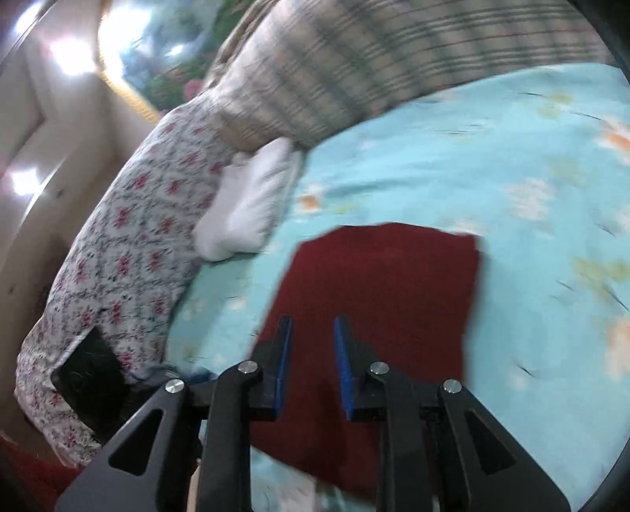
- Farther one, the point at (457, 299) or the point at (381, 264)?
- The point at (381, 264).
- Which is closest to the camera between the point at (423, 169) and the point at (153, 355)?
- The point at (423, 169).
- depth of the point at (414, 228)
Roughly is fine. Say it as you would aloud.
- Twenty-four centimetres.
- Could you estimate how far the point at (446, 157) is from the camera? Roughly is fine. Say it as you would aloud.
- Twenty-nine centimetres.
